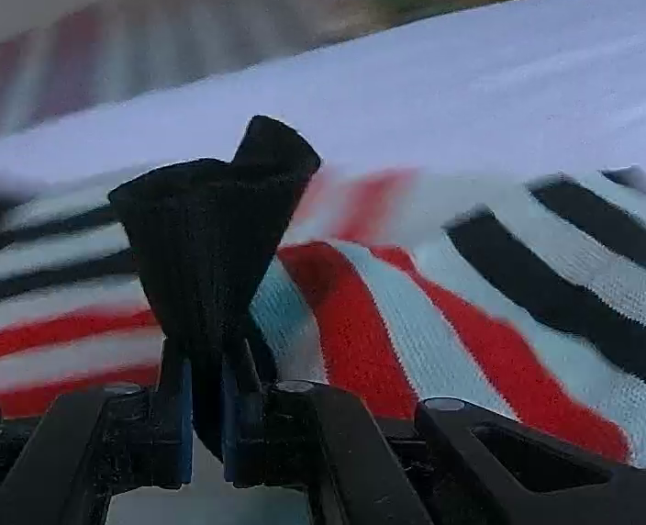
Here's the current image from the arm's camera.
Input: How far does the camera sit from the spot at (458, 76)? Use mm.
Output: Close to 385 mm.
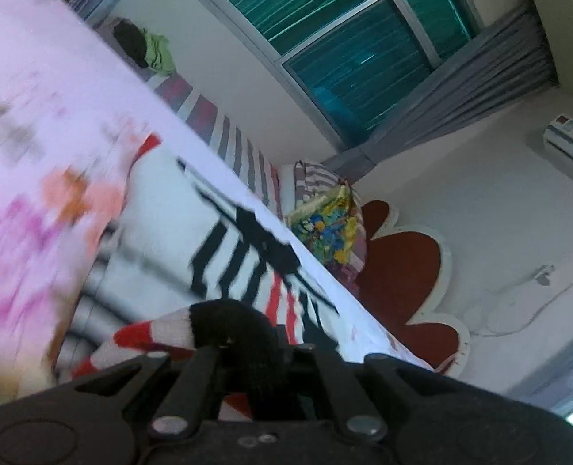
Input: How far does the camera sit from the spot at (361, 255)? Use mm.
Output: Close to 1708 mm.
